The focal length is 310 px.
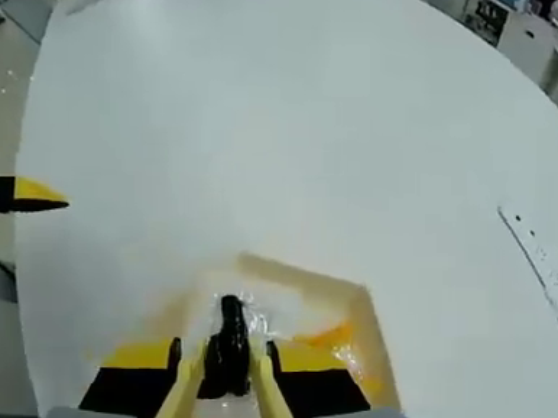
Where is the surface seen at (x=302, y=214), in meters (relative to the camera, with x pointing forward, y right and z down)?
(0.313, 0.025, 0.006)

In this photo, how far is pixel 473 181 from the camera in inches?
14.15

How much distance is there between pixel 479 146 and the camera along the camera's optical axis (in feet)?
1.312

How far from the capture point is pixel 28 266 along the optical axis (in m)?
0.251

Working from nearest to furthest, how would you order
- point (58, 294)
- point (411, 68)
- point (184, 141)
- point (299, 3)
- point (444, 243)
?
point (58, 294) < point (444, 243) < point (184, 141) < point (411, 68) < point (299, 3)

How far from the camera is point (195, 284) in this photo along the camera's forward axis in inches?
10.45

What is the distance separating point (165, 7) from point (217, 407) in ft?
2.725

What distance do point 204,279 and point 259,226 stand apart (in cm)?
8.8

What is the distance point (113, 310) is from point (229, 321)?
0.582 feet

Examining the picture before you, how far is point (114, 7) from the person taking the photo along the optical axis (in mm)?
655

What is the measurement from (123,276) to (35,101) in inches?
16.83

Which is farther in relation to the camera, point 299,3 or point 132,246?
point 299,3

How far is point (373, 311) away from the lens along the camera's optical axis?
22.8cm

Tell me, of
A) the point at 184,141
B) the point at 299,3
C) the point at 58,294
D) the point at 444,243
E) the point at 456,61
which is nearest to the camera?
the point at 58,294

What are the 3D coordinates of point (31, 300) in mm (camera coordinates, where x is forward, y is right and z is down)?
(232, -255, 100)

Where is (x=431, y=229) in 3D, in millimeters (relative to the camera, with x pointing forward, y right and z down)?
(315, 173, 23)

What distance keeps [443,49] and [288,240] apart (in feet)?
2.059

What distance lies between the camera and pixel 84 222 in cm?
28.8

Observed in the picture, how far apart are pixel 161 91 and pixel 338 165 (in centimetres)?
28.4

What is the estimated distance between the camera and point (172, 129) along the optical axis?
370mm

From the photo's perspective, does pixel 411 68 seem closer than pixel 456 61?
Yes

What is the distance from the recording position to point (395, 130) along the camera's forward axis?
0.396 meters

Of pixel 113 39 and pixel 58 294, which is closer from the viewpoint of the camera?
pixel 58 294
